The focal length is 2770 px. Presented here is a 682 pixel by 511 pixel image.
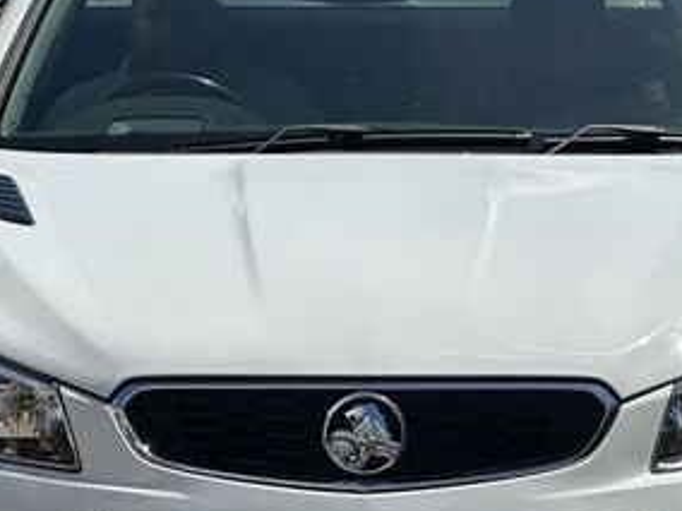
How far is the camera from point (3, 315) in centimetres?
452

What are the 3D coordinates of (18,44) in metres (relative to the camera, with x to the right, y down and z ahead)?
(-0.66, -0.43, 5.65)

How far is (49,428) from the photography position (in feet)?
14.2

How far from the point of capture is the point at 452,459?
4286 millimetres

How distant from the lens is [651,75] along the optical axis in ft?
18.3

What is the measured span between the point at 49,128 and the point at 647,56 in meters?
1.22

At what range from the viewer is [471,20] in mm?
5760

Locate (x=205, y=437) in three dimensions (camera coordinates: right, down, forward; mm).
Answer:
(-211, 284, 4301)

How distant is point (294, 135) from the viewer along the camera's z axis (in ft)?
17.7

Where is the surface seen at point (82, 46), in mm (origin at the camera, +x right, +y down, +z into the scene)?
(-527, -427, 5664)

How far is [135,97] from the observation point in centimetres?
557

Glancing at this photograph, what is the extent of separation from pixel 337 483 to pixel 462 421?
0.73 feet

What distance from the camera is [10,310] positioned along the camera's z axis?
4.52 metres

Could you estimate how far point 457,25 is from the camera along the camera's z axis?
5752 mm

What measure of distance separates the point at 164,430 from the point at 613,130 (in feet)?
4.67

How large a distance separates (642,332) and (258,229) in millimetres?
748

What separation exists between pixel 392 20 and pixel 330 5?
145 millimetres
